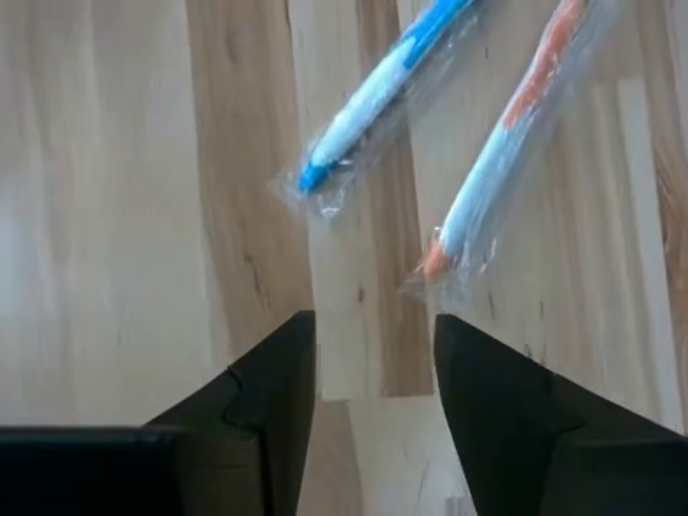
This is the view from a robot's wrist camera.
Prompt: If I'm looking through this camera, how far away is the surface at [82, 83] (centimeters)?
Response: About 19.8 cm.

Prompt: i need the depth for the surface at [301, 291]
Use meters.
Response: It's about 0.184 m away.

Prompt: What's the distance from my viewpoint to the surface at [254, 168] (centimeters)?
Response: Its depth is about 18.8 cm.

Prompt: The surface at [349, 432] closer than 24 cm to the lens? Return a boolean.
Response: True

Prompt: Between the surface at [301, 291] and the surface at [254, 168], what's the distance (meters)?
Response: It comes to 0.054 m.

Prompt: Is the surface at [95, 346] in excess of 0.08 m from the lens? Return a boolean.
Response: True

